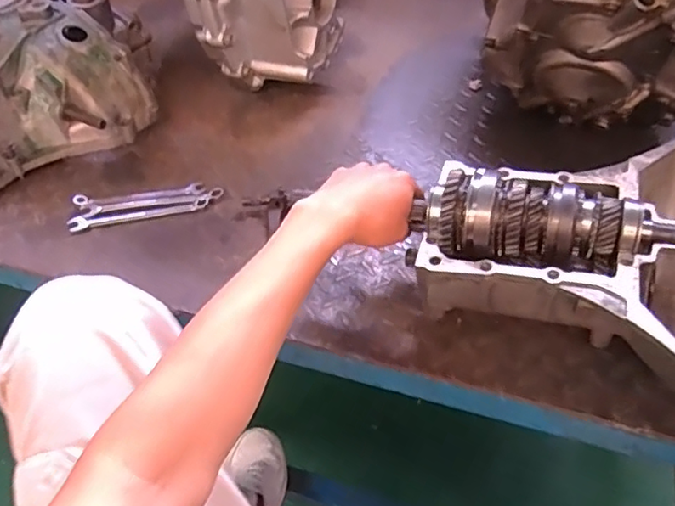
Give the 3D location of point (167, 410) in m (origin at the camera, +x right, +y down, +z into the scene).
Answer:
(-0.099, 0.092, 0.339)

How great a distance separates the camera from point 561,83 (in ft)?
2.264

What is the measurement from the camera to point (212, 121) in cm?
83.0

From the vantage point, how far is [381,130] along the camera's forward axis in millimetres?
807

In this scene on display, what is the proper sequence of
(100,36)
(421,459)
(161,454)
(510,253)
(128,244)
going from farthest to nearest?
1. (421,459)
2. (100,36)
3. (128,244)
4. (510,253)
5. (161,454)

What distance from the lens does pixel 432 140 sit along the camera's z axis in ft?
2.606

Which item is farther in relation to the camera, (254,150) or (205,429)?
(254,150)

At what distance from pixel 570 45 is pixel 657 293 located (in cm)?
28.7

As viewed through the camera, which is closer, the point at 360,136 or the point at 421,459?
the point at 360,136

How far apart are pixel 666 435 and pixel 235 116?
25.66 inches

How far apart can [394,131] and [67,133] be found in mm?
432

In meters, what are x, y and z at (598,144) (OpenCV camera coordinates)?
(0.347, -0.144, 0.768)

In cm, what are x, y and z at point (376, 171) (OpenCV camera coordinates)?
(3.6, -7.5, 53.4)

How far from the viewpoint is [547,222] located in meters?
0.476

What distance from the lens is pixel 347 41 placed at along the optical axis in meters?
0.964

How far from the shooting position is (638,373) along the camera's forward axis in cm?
52.2

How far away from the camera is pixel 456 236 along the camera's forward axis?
498 millimetres

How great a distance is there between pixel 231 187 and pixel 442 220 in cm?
32.1

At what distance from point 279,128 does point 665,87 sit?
0.488 meters

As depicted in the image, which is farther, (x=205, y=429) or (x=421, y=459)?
(x=421, y=459)

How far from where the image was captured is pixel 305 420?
117.5 centimetres

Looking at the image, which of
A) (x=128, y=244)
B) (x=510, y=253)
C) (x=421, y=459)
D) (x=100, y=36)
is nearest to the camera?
(x=510, y=253)

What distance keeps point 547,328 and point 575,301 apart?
10.3 cm
